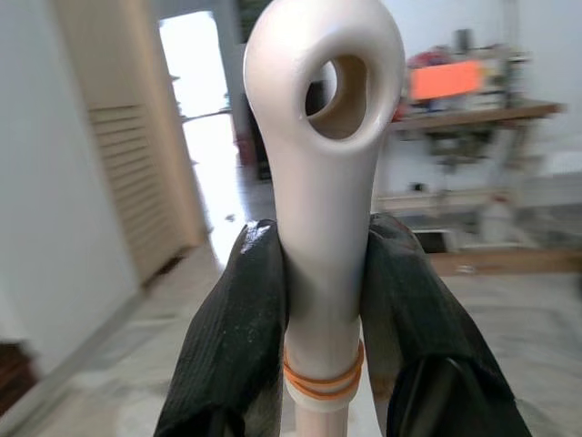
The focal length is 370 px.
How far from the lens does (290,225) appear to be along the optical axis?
0.08 m

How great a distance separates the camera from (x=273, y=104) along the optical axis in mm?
64

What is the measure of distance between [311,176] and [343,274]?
0.03 meters

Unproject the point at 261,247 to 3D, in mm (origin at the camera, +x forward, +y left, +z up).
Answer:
(77, 7, -6)

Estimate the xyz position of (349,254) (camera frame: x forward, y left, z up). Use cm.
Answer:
(7.9, -1.2, -0.8)

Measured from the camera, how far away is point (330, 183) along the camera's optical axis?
2.71 inches

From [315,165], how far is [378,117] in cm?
1.6

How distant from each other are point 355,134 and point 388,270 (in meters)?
0.03

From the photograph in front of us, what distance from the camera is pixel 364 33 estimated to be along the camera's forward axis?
6.2 cm

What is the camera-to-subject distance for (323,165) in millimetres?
67

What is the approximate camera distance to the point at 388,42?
0.06 meters

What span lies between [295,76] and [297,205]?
0.02 m

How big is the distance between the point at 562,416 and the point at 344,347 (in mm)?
1068

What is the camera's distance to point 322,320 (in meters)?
0.09

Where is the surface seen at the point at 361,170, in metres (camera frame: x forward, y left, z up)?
(0.071, -0.013, 0.009)

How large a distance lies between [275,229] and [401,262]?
28mm

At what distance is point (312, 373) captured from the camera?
0.331 feet

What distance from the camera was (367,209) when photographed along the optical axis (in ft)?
0.26
